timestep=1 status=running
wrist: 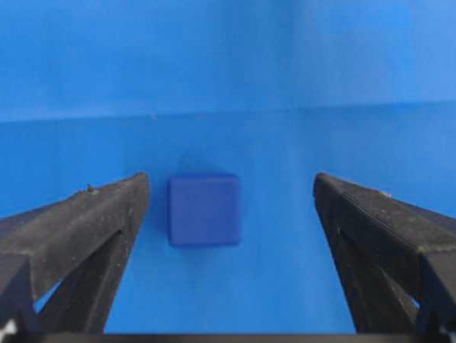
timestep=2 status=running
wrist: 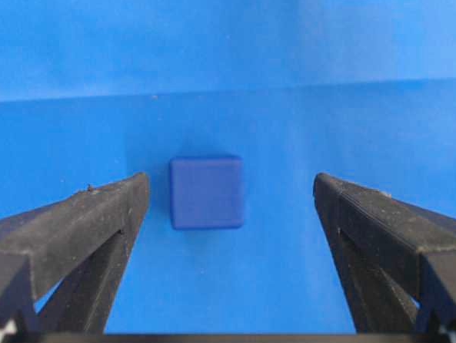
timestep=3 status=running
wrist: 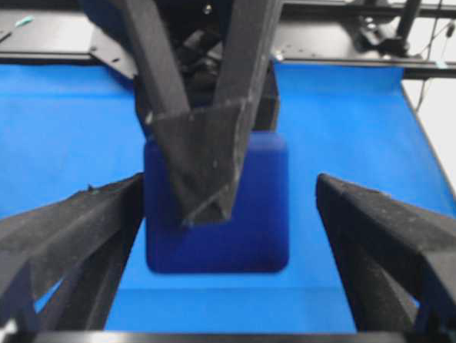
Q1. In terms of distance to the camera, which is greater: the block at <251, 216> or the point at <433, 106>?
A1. The point at <433, 106>.

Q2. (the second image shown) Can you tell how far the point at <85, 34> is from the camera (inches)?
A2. 11.6 in.

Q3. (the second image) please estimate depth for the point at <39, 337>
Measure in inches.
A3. 3.7 in.

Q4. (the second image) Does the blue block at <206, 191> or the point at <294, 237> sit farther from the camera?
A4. The point at <294, 237>.

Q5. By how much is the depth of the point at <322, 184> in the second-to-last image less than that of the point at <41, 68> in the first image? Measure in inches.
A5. 5.8 in.

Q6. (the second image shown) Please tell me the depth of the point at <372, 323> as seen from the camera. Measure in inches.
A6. 4.8 in.

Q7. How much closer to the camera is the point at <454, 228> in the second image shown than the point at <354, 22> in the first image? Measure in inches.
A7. 8.2 in.

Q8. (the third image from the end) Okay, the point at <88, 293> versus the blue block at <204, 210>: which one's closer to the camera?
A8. The point at <88, 293>.

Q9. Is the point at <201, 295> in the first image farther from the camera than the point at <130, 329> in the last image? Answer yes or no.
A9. No.

